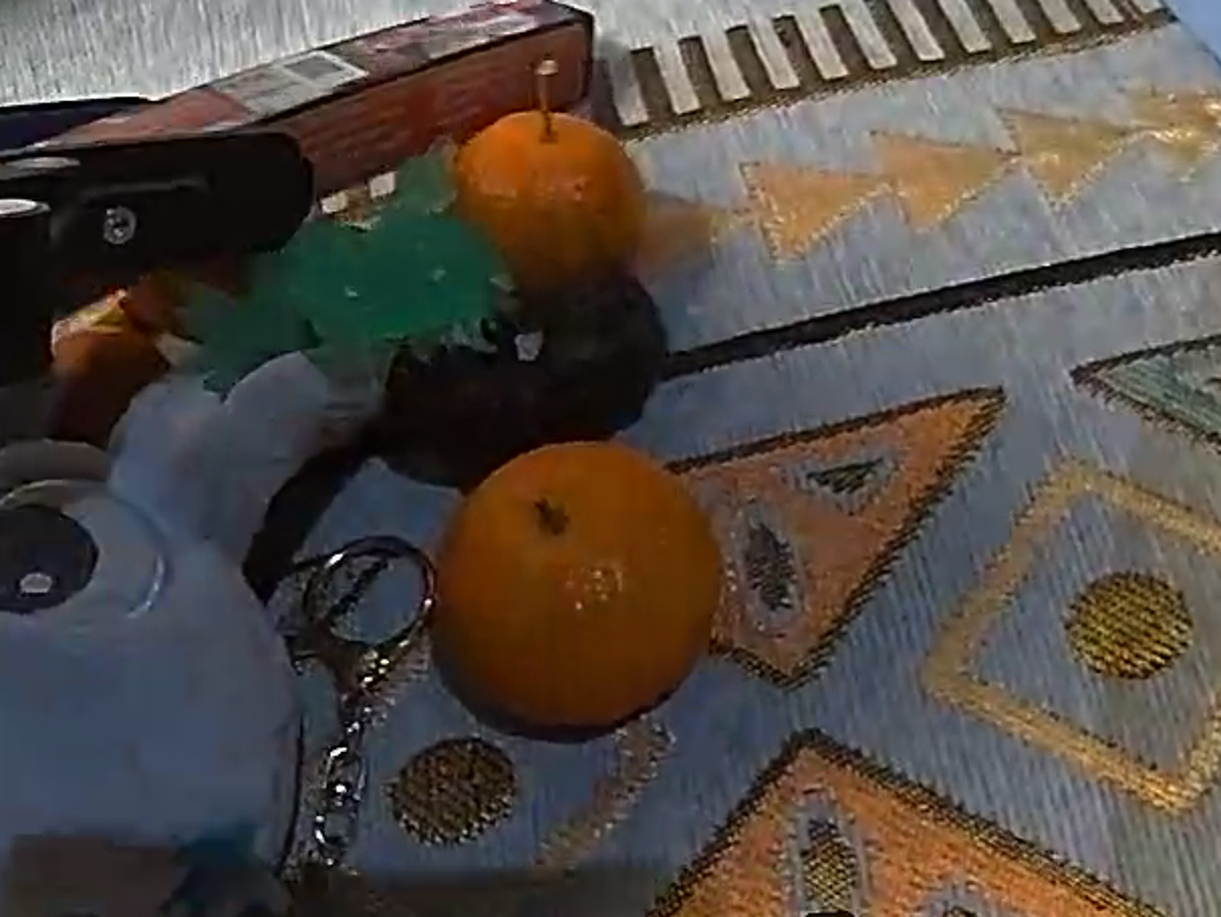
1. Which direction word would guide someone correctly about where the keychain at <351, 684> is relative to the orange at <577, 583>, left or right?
left
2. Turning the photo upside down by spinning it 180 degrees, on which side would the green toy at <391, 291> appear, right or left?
right
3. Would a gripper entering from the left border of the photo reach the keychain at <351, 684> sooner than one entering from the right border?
yes
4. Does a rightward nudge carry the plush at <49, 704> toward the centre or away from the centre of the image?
toward the centre
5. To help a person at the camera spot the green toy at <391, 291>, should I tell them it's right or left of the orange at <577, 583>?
left
